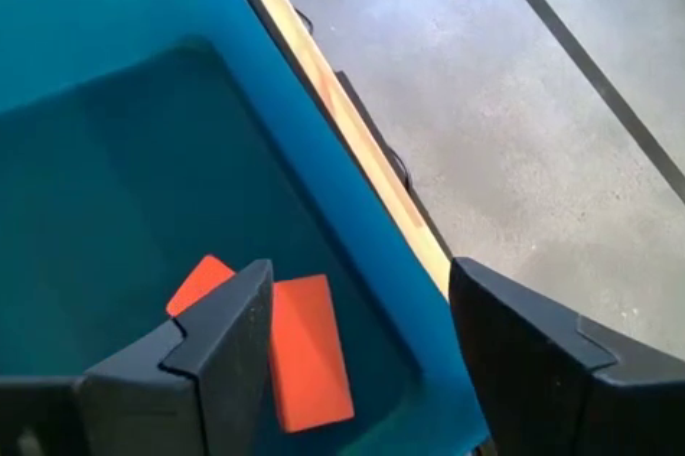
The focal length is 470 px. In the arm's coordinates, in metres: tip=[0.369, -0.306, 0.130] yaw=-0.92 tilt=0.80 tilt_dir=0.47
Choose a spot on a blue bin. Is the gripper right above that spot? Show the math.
Blue bin: pixel (97, 143)
Spot straight below the gripper: (301, 337)
Gap right in the image ≈ -0.108 m
Gap up in the image ≈ 0.099 m
Image right, in the arm's axes = (cos(yaw), sin(yaw)) = (cos(-0.92), sin(-0.92)) = (0.606, -0.796)
Image up, in the arm's axes = (-sin(yaw), cos(yaw)) = (0.796, 0.606)
Move = gap right · image right + gap up · image up = -0.108 · (0.606, -0.796) + 0.099 · (0.796, 0.606) = (0.013, 0.146) m
Goal = tip + move = (0.369, -0.306) + (0.013, 0.146) = (0.382, -0.160) m
Length of the move = √(0.013² + 0.146²) = 0.147 m
Lined up (within 0.02 m)? 0.147 ≥ 0.02, so no
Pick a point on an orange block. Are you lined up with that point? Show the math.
Orange block: pixel (307, 361)
Spot straight below the gripper: (301, 337)
Gap right in the image ≈ 0.003 m
Gap up in the image ≈ -0.010 m
Image right, in the arm's axes = (cos(yaw), sin(yaw)) = (cos(-0.92), sin(-0.92)) = (0.606, -0.796)
Image up, in the arm's axes = (-sin(yaw), cos(yaw)) = (0.796, 0.606)
Move = gap right · image right + gap up · image up = 0.003 · (0.606, -0.796) + (-0.010) · (0.796, 0.606) = (-0.006, -0.008) m
Goal = tip + move = (0.369, -0.306) + (-0.006, -0.008) = (0.363, -0.314) m
Length of the move = √((-0.006)² + (-0.008)²) = 0.010 m
Lined up (within 0.02 m)? 0.010 < 0.02, so yes
